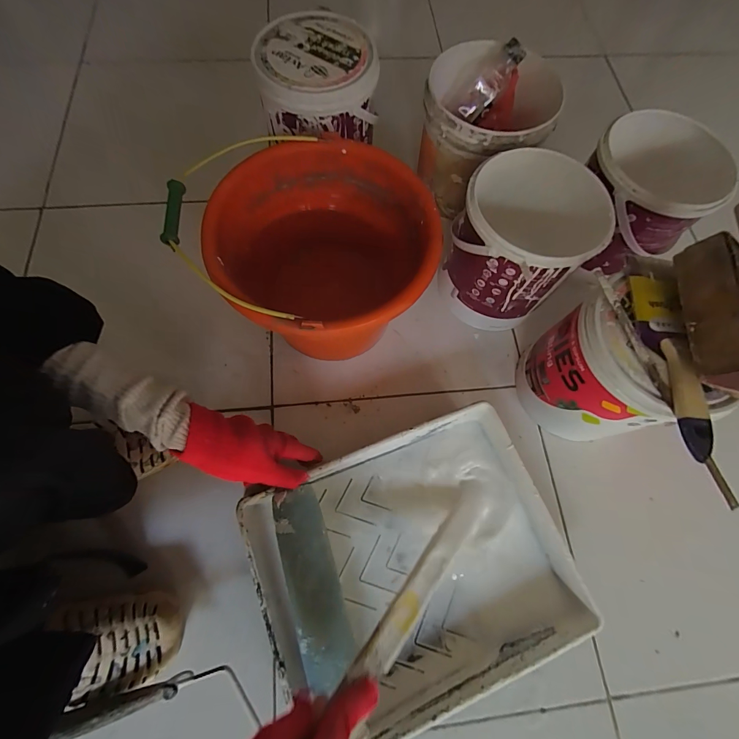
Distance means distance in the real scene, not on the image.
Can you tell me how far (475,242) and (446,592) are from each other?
43.5 cm

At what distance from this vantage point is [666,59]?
99.0 cm

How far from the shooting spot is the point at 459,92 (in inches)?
23.19

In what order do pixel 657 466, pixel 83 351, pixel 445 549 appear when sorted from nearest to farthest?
pixel 83 351 < pixel 445 549 < pixel 657 466

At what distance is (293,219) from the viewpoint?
51.6cm

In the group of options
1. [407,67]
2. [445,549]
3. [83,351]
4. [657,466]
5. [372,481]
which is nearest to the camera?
[83,351]

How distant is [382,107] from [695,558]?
3.843 ft

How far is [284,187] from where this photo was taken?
477 mm

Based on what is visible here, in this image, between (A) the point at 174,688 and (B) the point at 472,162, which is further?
(B) the point at 472,162

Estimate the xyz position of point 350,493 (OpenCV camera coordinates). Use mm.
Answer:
(-25, 163, 459)

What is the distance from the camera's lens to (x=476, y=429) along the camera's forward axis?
0.498m

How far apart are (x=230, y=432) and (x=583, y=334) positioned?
40.5cm

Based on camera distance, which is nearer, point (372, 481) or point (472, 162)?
point (372, 481)

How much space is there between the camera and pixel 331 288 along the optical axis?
595 millimetres

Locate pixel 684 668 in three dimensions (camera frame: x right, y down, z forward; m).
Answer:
(0.391, 0.372, 0.436)

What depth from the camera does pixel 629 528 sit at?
19.70 inches

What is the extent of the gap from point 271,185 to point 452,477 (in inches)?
18.23

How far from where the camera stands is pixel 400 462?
0.479 metres

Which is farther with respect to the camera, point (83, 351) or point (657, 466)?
point (657, 466)

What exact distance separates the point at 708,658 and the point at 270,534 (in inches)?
22.23

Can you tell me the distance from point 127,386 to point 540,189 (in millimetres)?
588

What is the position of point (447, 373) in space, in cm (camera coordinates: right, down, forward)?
(12.4, 0.6, 55.8)

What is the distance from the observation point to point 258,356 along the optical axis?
55.4cm
